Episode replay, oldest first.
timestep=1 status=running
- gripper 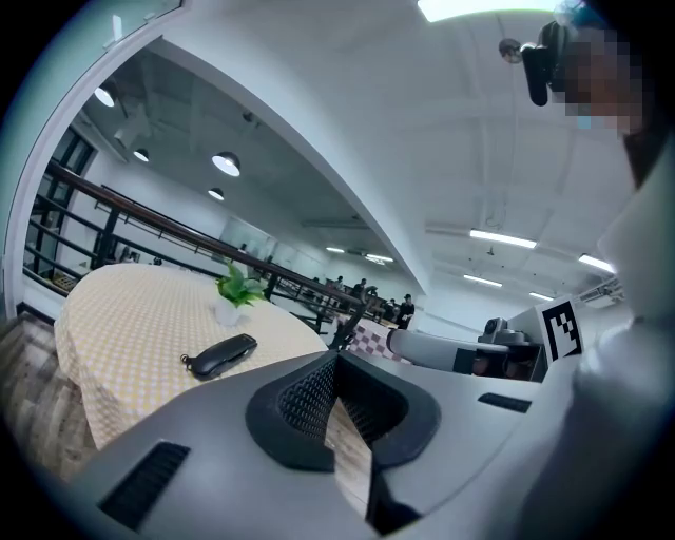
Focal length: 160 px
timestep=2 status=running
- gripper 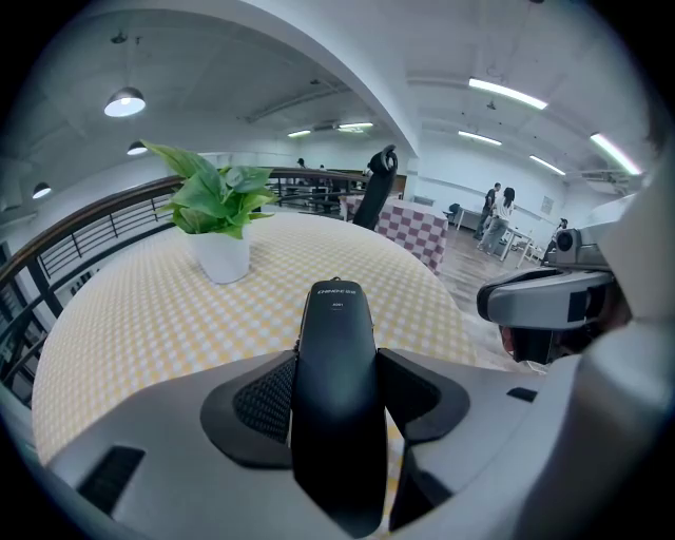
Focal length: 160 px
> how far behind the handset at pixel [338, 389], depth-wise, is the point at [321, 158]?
5.61 m
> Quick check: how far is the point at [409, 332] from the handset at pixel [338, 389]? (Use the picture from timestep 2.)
0.15 m
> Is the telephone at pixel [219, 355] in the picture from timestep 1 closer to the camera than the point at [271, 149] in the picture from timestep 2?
yes
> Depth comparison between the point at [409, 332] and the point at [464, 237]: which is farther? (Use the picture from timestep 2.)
the point at [464, 237]
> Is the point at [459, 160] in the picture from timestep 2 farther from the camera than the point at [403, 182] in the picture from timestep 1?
yes
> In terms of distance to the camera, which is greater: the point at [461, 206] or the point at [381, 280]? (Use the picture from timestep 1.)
the point at [381, 280]
